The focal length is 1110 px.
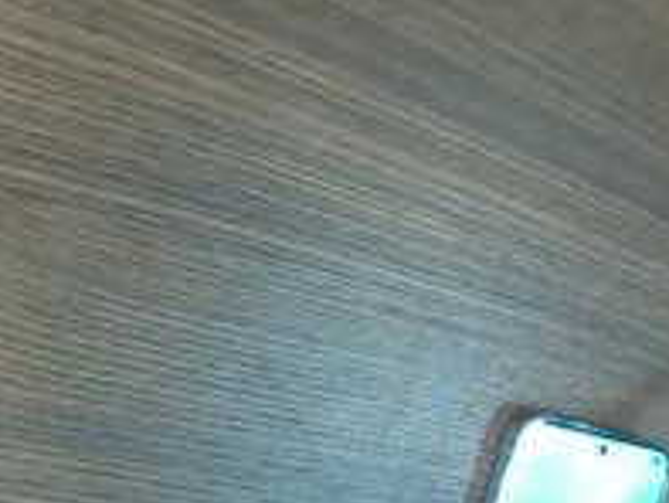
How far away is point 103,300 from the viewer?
9.39 inches

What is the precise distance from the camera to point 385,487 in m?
0.291

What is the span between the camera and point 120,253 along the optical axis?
23.9 centimetres

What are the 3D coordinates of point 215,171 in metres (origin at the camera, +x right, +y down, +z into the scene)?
(-0.027, -0.018, 0.250)

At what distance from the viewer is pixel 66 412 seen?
0.776 ft

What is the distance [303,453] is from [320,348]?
0.027m

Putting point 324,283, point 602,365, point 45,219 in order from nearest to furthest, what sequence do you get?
1. point 45,219
2. point 324,283
3. point 602,365

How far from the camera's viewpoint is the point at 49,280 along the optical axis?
0.757 ft

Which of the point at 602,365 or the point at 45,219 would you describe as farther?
the point at 602,365

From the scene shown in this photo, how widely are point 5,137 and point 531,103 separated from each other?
14.6 cm

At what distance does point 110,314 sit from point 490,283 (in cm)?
11.2

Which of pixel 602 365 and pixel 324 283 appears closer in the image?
pixel 324 283

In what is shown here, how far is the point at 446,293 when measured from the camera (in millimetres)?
294

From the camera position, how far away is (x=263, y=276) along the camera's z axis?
261 millimetres

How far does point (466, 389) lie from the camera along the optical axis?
30.3 cm

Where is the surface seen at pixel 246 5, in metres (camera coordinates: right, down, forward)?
(-0.020, -0.055, 0.249)

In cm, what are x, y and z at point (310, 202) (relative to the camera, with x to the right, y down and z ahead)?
(-0.6, -1.2, 26.5)

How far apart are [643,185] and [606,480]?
0.089 meters

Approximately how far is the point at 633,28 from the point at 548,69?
0.035 m

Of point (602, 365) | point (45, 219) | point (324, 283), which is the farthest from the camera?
point (602, 365)

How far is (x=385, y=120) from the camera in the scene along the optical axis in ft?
0.902

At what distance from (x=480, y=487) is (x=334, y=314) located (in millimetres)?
75
